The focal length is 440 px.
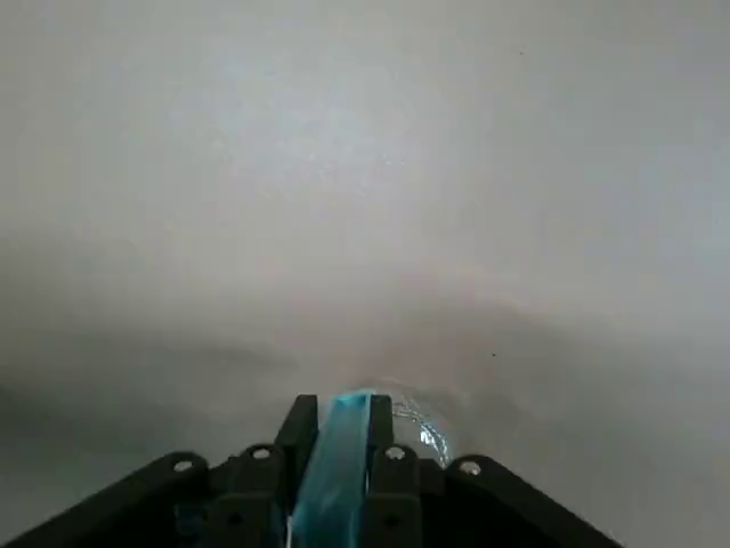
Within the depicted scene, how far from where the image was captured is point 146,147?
10.65 inches

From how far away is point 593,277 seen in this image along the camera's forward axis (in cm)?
24.3

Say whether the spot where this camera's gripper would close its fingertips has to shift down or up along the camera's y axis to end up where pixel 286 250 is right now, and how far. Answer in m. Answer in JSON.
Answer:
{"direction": "up", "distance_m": 0.068}

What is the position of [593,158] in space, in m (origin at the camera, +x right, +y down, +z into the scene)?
(0.123, -0.066, 0.238)

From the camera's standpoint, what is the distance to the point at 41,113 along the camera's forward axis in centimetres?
27.8

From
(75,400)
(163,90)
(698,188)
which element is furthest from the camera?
(75,400)

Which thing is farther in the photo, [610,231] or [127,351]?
[127,351]

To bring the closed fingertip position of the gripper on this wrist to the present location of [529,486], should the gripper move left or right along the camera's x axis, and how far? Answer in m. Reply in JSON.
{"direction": "right", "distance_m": 0.044}

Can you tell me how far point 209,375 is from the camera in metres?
0.277

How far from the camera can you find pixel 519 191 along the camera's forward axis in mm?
244

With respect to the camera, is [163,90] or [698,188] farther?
[163,90]

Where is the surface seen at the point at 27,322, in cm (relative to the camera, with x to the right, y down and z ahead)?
(-22.5, 2.8, 29.1)

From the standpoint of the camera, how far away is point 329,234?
0.260 metres

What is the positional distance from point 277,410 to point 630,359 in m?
0.206

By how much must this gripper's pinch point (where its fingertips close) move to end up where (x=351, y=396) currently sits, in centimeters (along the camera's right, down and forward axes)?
(0.2, -0.4, 2.0)

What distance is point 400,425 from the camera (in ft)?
0.859

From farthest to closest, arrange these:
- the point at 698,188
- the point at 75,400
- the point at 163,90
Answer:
the point at 75,400
the point at 163,90
the point at 698,188

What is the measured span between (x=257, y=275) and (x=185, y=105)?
11.1 centimetres

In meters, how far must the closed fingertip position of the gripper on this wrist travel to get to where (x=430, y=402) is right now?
0.115

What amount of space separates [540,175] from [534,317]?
7.9cm

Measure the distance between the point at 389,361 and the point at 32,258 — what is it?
24.1 cm

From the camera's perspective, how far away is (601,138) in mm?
236

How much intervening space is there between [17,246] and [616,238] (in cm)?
36.8

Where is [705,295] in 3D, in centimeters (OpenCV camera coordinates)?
(18.2, 0.8, 23.6)

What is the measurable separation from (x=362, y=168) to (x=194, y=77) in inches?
4.57

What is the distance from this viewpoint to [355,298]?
26.1 cm
